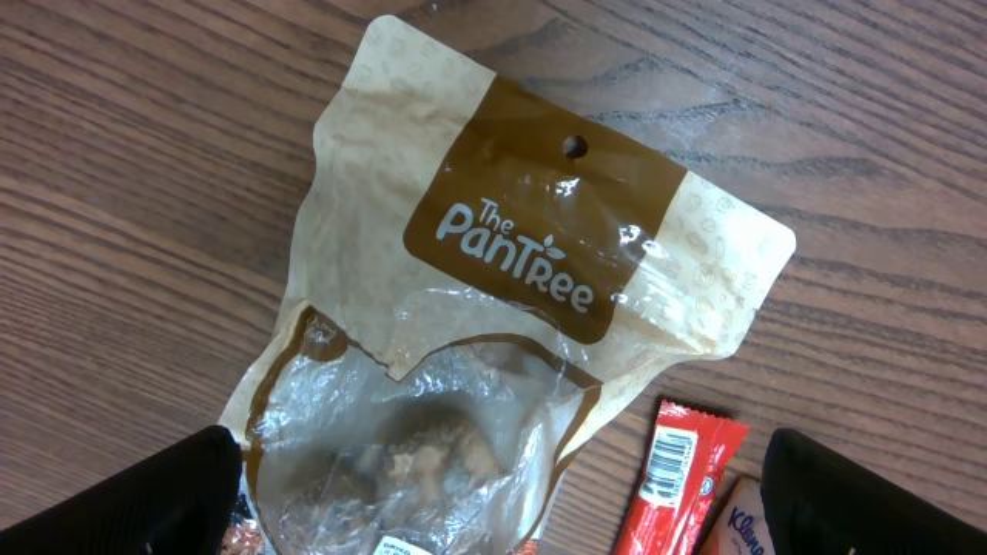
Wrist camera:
How much further along its pointing direction must the tool tip go to reach the level of the printed barcode at (x=673, y=446)?
(A) 0.071 m
(B) 0.138 m
(C) 0.037 m
(D) 0.019 m
(A) 0.071 m
How far must I push the gripper forward so the fingertips line up with the tan PanTree snack bag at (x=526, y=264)?
(A) 0.011 m
(B) 0.038 m
(C) 0.020 m
(D) 0.070 m
(D) 0.070 m
In tool terms, how much left/right and up/down until the tool tip points at the tan PanTree snack bag (m)?
Right: 0.011 m, then up: 0.008 m
Horizontal alignment with the printed barcode at (x=673, y=446) requires moving which way, left or right?
(A) right
(B) left
(A) right
